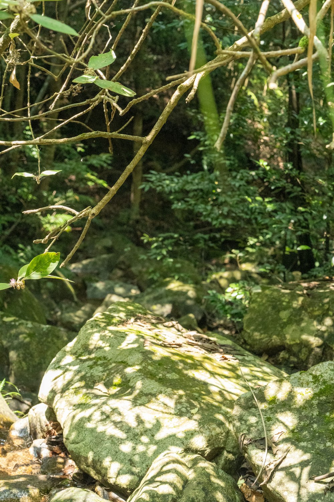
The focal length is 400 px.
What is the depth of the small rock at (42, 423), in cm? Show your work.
Endpoints: (32, 406), (44, 437)
Actual span ≈ 26.9 cm
Span in pixels = √((44 - 32)² + (437 - 406)²) = 33 px
Distance from the camera = focal length · actual span / span in pixels = 400 · 26.9 / 33 = 326.1 cm
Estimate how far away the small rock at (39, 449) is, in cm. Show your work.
Endpoints: (29, 452), (52, 452)
Actual span ≈ 17.4 cm
Span in pixels = 52 - 29 = 23 px
Distance from the camera = focal length · actual span / span in pixels = 400 · 17.4 / 23 = 302.6 cm
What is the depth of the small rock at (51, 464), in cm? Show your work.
Endpoints: (40, 465), (64, 465)
Actual span ≈ 17.0 cm
Span in pixels = 64 - 40 = 24 px
Distance from the camera = focal length · actual span / span in pixels = 400 · 17.0 / 24 = 283.3 cm
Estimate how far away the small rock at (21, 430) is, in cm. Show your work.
Endpoints: (22, 417), (22, 448)
Actual span ≈ 24.8 cm
Span in pixels = 448 - 417 = 31 px
Distance from the camera = focal length · actual span / span in pixels = 400 · 24.8 / 31 = 320.0 cm
